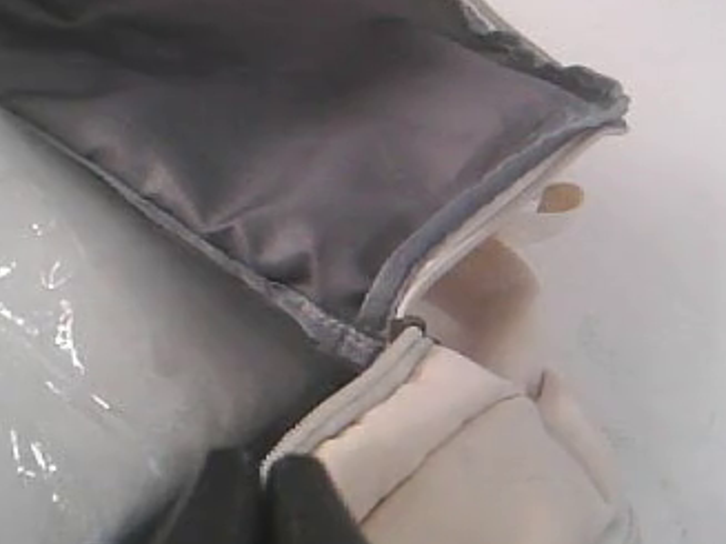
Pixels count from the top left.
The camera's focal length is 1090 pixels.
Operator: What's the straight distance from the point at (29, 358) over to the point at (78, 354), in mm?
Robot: It's about 17 mm.
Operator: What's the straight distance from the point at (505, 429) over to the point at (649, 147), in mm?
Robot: It's about 336 mm.
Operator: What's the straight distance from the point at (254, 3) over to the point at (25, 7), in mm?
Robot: It's about 98 mm.
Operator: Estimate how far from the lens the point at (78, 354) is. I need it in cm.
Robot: Roughly 37.6 cm.
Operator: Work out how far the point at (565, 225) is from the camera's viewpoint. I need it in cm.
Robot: It's 55.0 cm away.
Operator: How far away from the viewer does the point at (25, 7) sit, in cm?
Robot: Roughly 43.6 cm.
